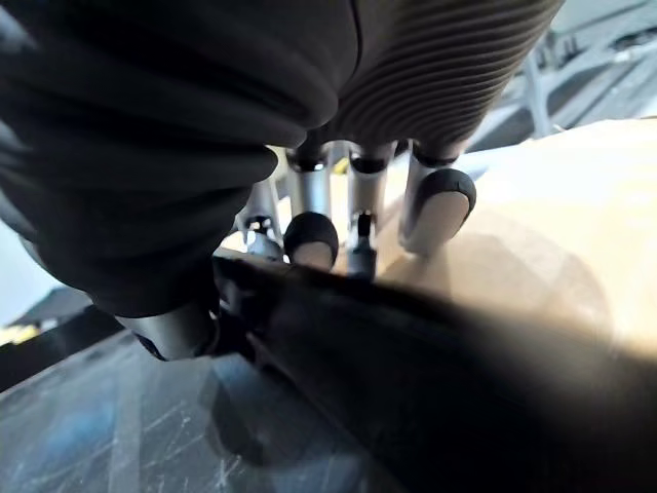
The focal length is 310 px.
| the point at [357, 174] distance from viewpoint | 5 in |
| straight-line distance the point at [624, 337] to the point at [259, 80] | 3 in |
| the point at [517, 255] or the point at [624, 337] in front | the point at [624, 337] |
